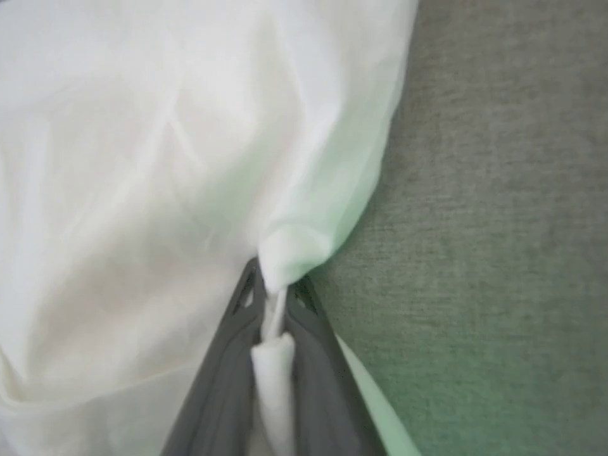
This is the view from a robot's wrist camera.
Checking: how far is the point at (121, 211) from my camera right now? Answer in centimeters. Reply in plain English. The estimated depth of the point at (121, 211) from the camera is 9 centimeters.
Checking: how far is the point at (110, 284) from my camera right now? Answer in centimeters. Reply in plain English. The estimated depth of the point at (110, 284) from the camera is 10 centimeters.
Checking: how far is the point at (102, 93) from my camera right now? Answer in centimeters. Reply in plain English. The estimated depth of the point at (102, 93) from the camera is 10 centimeters.
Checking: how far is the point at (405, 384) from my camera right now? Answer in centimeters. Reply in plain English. The estimated depth of the point at (405, 384) from the camera is 8 centimeters.
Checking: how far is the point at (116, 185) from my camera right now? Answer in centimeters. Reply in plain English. The estimated depth of the point at (116, 185) from the camera is 10 centimeters.
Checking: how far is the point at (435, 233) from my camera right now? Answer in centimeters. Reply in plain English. The estimated depth of the point at (435, 233) from the camera is 8 centimeters.
